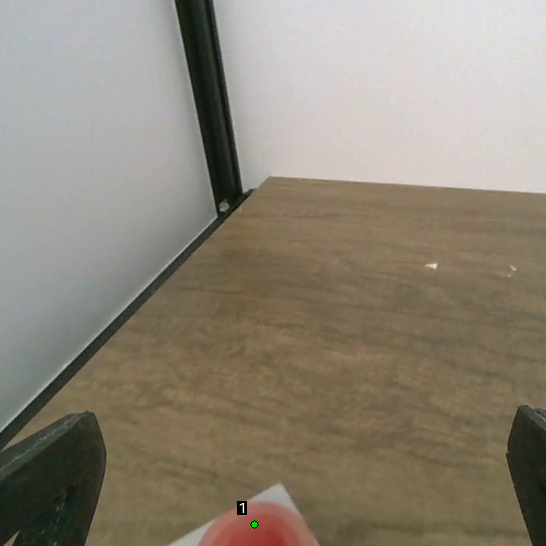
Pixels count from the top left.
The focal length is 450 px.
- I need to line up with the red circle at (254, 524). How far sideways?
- left: 2.3 centimetres
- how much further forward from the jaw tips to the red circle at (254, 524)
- 6.5 centimetres
